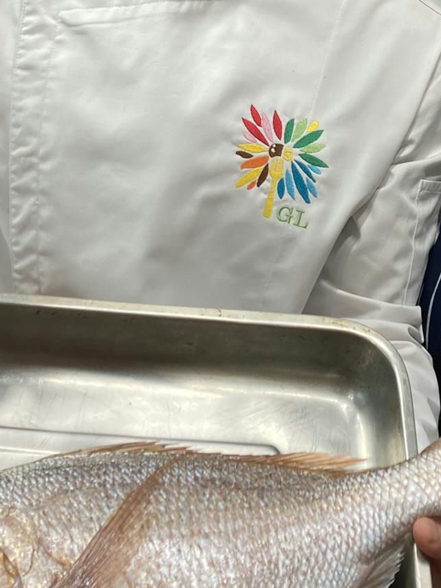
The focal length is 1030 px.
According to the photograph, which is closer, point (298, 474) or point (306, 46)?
point (298, 474)

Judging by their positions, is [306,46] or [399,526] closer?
[399,526]

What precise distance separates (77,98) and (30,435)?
39 cm

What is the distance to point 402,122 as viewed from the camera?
1136 millimetres

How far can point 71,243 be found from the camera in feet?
3.84

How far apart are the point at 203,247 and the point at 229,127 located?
137 millimetres

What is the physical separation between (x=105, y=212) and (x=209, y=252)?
12 centimetres

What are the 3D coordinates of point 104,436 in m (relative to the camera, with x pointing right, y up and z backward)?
(-0.10, -0.12, -0.95)

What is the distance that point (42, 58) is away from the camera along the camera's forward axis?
3.77 feet

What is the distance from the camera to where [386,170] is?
1.15 m

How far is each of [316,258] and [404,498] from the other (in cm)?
39

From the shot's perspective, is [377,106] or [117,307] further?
[377,106]

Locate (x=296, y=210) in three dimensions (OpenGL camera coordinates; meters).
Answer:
(0.08, 0.09, -1.13)

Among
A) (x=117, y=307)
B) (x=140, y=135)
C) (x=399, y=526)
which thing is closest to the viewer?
(x=399, y=526)

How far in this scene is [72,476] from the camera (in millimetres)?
823

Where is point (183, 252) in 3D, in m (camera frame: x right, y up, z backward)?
(-0.04, 0.05, -1.16)

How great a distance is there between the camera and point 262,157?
1.13 metres

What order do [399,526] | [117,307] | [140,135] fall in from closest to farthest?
1. [399,526]
2. [117,307]
3. [140,135]

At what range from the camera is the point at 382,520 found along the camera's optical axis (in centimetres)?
81

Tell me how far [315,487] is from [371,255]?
402 millimetres

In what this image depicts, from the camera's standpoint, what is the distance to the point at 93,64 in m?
1.14

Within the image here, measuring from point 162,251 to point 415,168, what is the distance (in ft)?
0.99

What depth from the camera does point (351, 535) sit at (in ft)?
2.65
